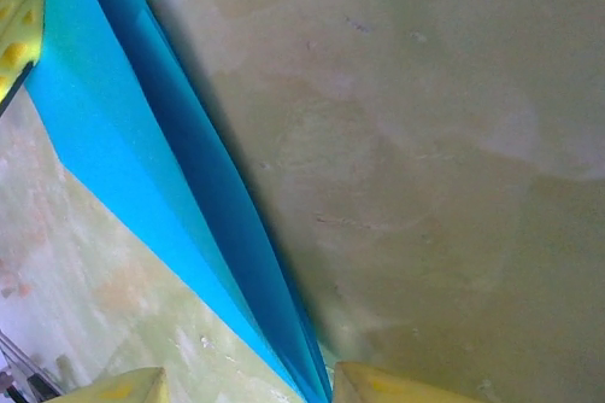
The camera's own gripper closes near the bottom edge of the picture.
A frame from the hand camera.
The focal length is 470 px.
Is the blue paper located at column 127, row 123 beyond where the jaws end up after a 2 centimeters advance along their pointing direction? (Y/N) Y.
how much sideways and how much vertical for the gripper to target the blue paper 3.0 centimeters left and 4.2 centimeters up.
